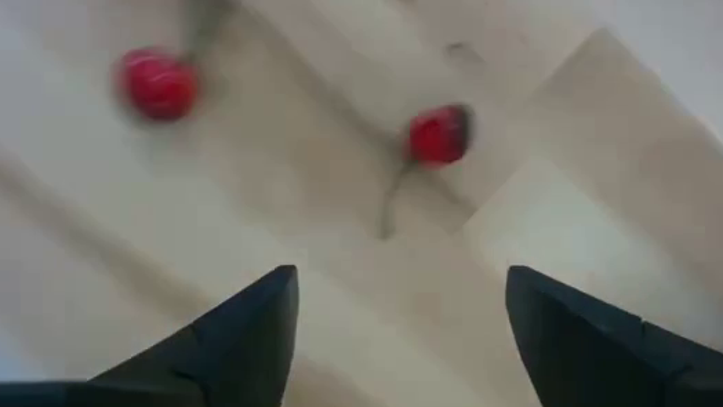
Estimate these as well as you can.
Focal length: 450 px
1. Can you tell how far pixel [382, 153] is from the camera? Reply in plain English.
Roughly 16.9 cm from the viewpoint.
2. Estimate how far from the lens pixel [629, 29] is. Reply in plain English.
It's 15.6 cm away.
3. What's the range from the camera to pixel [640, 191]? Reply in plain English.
About 16.8 cm.
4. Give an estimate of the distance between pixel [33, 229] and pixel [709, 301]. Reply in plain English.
Straight line: 27.2 cm.
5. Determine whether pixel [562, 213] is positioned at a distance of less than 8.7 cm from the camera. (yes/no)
No
